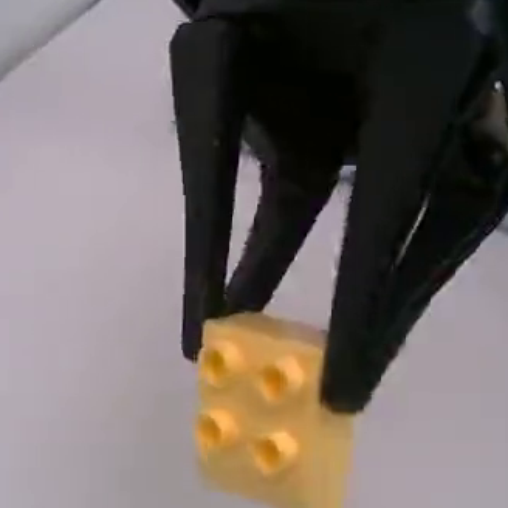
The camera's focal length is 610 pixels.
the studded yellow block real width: 4 cm
